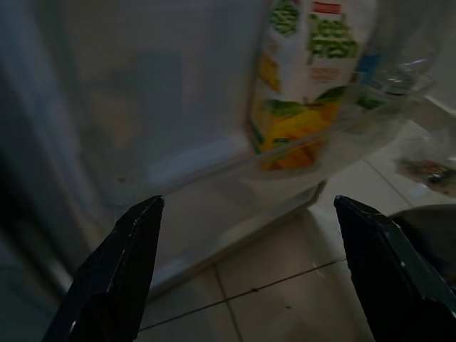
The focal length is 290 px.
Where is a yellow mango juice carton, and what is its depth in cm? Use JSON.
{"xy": [314, 42], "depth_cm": 22.8}
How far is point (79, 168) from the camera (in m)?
0.208
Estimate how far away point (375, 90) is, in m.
0.339
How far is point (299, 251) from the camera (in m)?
0.726
